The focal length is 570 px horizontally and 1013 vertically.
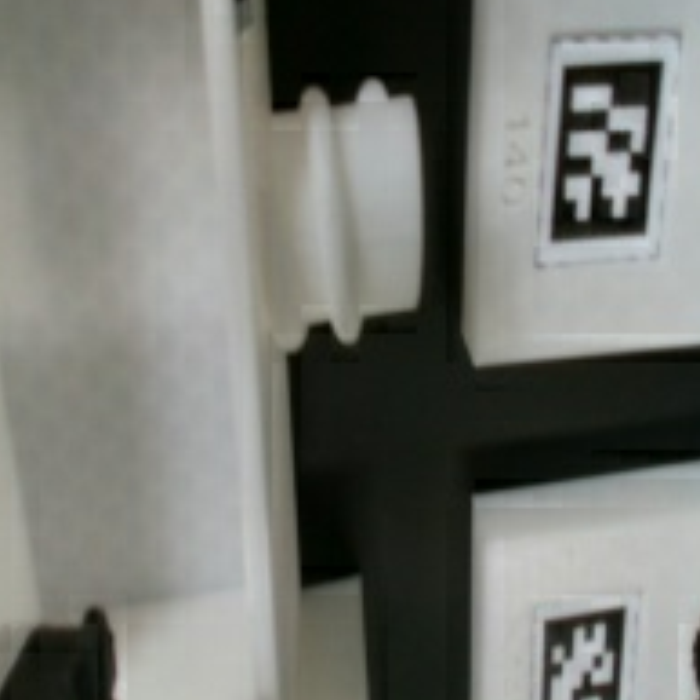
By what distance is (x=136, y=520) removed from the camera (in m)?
0.137

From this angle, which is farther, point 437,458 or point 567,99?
point 437,458

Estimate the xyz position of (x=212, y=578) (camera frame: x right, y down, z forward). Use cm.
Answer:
(-3.3, 3.1, 14.0)

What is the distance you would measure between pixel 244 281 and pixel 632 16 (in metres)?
0.080

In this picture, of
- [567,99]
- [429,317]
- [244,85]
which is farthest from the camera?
[429,317]

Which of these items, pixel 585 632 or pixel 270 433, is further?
pixel 585 632

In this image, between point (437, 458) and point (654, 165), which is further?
point (437, 458)

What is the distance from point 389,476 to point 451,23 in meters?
0.060

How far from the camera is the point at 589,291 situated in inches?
4.68

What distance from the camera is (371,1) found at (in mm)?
116

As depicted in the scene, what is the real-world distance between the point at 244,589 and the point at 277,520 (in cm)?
3.9

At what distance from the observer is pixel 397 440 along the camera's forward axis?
5.42 inches

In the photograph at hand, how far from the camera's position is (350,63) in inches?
4.68

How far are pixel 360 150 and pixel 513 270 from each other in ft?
0.147

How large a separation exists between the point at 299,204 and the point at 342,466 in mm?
60

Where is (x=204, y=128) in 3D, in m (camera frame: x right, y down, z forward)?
(-0.030, -0.026, 0.119)

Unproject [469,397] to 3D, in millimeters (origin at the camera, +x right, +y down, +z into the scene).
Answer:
(29, 6, 136)

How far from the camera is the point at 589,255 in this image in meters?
0.117

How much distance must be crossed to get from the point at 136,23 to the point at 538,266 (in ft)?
0.278

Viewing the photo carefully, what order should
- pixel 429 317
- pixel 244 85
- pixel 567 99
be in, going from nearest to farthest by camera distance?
pixel 244 85
pixel 567 99
pixel 429 317

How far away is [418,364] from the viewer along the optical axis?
134 millimetres

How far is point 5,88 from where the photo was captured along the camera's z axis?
0.375 ft

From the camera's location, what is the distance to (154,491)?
0.136m
